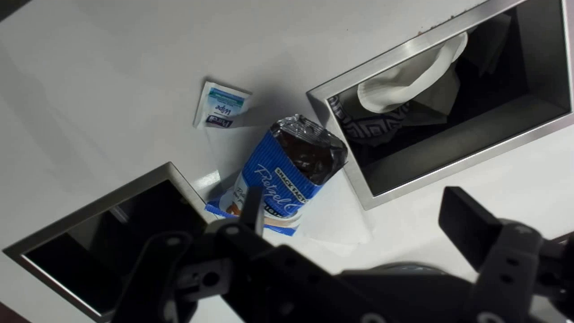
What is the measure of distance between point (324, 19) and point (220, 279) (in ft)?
0.96

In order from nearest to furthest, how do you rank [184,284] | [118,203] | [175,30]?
[184,284] → [175,30] → [118,203]

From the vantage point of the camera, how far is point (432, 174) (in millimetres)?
429

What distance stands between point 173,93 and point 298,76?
0.456 feet

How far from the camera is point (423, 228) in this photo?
475mm

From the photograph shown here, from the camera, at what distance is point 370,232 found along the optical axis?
44.8 cm

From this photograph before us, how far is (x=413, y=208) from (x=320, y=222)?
0.443 feet

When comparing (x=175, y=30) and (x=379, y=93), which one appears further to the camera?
(x=379, y=93)

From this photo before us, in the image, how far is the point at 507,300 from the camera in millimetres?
75

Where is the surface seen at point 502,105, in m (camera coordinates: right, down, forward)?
(0.296, -0.080, 0.457)

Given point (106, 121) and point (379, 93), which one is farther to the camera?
point (379, 93)

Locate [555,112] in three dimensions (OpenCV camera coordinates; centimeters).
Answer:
(32.5, -6.2, 40.3)

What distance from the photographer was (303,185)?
304 mm

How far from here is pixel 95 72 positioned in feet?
1.14

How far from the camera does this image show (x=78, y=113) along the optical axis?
14.54 inches

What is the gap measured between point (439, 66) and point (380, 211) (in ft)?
0.75

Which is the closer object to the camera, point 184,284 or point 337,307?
point 337,307

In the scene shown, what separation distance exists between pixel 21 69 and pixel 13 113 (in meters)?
0.06

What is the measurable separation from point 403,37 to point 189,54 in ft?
0.74

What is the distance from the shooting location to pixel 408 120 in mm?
599

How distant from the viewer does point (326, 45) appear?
344mm

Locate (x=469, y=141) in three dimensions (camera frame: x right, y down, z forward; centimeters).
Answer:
(23.7, -2.8, 43.4)

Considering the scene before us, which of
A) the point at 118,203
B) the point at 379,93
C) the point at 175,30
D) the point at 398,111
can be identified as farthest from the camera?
the point at 398,111
